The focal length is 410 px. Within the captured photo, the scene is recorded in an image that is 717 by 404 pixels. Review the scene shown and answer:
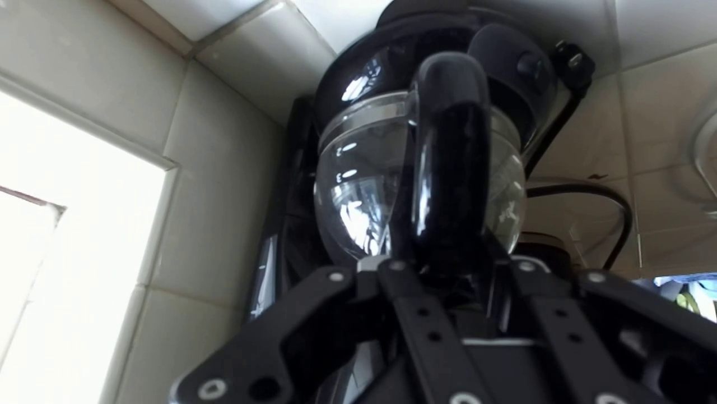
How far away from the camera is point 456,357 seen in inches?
3.14

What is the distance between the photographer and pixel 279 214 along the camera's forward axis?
0.26m

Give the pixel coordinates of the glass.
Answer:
[358, 191]

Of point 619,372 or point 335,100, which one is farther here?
point 335,100

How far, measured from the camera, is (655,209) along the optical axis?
1.486 ft

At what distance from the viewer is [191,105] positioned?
10.69 inches

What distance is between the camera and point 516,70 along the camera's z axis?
0.732 feet

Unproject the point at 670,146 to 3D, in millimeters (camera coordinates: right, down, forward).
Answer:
(263, -49, 351)

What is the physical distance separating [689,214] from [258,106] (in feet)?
1.55

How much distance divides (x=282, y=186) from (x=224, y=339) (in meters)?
0.10

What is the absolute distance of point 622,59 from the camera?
270 millimetres

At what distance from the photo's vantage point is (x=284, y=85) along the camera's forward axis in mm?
304

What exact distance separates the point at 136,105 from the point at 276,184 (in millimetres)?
93

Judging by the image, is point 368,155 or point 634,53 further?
point 634,53

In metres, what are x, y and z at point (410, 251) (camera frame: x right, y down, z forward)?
(0.017, 0.016, 0.142)

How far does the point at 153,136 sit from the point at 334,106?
10.9 cm

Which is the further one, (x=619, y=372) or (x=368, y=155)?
(x=368, y=155)

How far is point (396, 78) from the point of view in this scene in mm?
232
